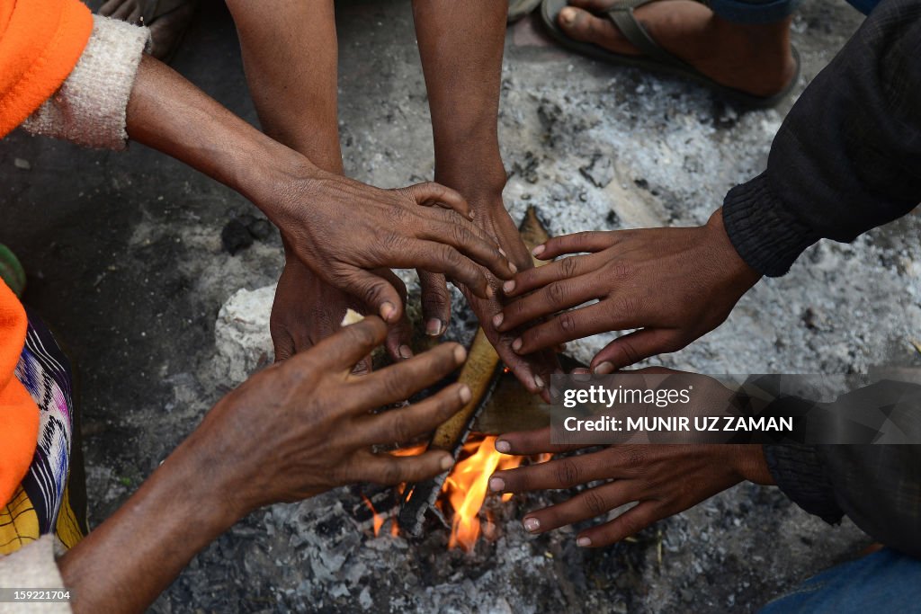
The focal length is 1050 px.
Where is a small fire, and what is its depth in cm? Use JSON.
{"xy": [463, 490], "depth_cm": 79.0}
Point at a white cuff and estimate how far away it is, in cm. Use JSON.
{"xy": [96, 89], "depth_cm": 68.7}
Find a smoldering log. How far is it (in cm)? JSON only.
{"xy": [462, 420], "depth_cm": 78.2}
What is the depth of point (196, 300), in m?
0.885
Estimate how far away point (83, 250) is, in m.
0.911
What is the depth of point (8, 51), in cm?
63.2
